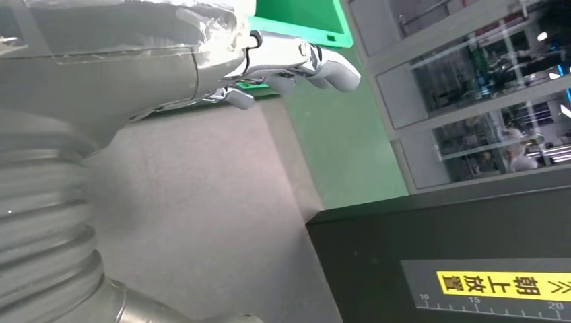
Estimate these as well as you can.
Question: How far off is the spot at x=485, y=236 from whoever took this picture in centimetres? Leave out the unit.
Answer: 20.2

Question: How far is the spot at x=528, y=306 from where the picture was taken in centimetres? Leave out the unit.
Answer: 19.8

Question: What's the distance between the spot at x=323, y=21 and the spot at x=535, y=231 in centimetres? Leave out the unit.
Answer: 27.5

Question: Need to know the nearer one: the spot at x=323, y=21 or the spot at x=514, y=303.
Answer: spot at x=514, y=303

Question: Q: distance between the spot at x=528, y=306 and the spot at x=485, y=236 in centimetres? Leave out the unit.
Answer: 5.4

